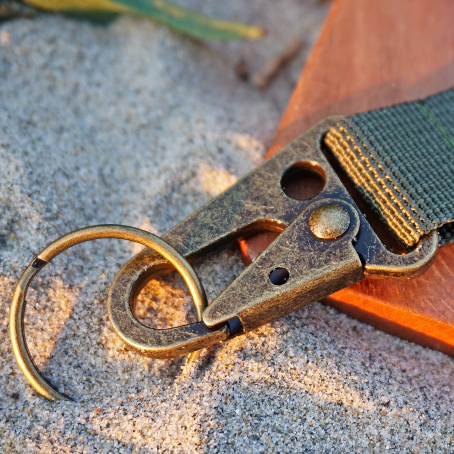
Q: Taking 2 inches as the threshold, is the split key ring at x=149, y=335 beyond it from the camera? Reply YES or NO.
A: YES.
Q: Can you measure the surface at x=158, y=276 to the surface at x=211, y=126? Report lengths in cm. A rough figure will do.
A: 5 centimeters.
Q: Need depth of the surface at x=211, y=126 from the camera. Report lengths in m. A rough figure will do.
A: 0.16 meters.
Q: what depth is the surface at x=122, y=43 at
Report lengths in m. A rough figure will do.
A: 0.18 meters.
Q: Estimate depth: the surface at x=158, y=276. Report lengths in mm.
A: 132 millimeters.
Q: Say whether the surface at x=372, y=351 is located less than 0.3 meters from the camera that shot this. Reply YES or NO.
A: YES.
